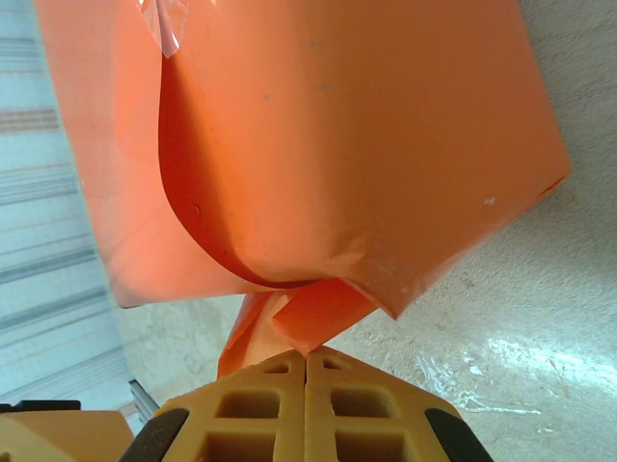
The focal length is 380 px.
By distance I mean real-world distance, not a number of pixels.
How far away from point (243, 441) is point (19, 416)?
3.04 inches

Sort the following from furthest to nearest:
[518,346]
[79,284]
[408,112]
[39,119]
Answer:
[79,284] → [39,119] → [518,346] → [408,112]

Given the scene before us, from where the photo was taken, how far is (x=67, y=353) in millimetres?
626

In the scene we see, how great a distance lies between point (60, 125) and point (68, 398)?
1.482 feet

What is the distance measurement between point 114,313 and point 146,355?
0.493ft

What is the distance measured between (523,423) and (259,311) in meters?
0.090

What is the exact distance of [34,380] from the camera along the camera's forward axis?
0.600 metres

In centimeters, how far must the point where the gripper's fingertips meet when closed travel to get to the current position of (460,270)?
5.9

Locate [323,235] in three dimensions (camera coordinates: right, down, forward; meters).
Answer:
(0.003, 0.001, 0.059)

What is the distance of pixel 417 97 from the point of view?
61 millimetres

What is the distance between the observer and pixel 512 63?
0.072m

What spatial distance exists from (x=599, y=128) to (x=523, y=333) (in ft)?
0.194

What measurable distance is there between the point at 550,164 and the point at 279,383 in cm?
7.4

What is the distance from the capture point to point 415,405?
0.065m

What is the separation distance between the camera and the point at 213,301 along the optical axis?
0.283m

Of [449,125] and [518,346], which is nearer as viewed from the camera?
[449,125]

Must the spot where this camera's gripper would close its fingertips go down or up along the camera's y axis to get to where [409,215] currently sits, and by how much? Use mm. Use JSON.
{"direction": "up", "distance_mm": 36}

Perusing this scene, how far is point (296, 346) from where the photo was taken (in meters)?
0.087

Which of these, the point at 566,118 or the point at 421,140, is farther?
the point at 566,118

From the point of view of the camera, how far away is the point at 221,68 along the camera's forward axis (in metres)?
0.060

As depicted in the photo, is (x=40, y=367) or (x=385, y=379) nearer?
(x=385, y=379)

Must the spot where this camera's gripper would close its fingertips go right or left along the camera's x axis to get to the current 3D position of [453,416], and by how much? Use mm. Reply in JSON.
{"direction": "right", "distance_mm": 24}

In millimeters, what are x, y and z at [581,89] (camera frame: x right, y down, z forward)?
(63, -32, 85)

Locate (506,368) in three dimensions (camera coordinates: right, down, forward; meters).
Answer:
(0.062, 0.043, 0.117)

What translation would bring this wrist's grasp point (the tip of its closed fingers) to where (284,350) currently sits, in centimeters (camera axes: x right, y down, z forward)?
(-0.6, -0.4, -0.2)

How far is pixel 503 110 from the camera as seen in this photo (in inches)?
2.80

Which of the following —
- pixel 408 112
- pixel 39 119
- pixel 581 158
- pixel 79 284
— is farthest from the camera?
pixel 79 284
